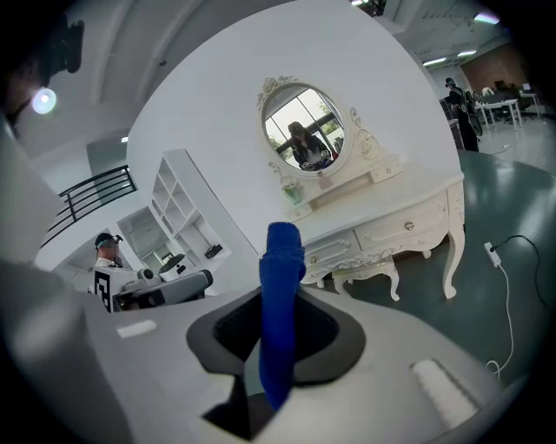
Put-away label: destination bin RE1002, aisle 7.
Question: Need depth of the spot at pixel 169,284 from the camera. (in inches)
Answer: 4.6in.

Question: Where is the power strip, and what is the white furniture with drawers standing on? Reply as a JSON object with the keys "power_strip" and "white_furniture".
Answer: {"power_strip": "on the floor, to the right of the white furniture", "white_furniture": "on the green floor"}

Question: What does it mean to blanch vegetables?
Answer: Boil them briefly, then cool them in ice water.

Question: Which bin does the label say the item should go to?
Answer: The item should go to bin RE1002.

Question: nearer the camera? the spot at pixel 234,114 or the point at 280,312
Answer: I'd say the point at 280,312.

Question: How far does the spot at pixel 317,174 lie from the point of view of this shot, in inches?
Answer: Roughly 29.9in from the viewpoint.

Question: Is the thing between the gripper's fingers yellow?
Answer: No, it's blue.

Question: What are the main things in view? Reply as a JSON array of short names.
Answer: ["vanity table", "oval mirror", "white shelves", "blue object in the gripper", "power strip with a cord", "black railing", "people", "ceiling lights"]

